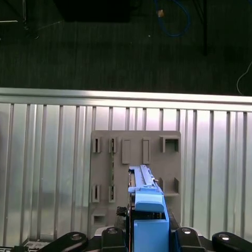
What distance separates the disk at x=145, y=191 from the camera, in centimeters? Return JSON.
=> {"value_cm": 13.8}
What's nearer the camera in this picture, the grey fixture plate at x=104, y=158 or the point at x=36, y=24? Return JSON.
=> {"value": "grey fixture plate at x=104, y=158"}
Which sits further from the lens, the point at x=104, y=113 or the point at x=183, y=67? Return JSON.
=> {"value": "point at x=183, y=67"}
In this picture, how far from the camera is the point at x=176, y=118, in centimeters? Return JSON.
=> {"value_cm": 48.7}
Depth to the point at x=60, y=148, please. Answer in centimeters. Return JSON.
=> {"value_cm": 49.3}
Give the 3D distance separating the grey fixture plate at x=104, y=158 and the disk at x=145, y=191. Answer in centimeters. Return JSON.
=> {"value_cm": 34.9}
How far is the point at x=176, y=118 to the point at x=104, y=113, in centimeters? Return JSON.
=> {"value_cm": 17.1}
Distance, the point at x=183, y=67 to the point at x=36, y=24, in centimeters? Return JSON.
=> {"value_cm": 98.7}
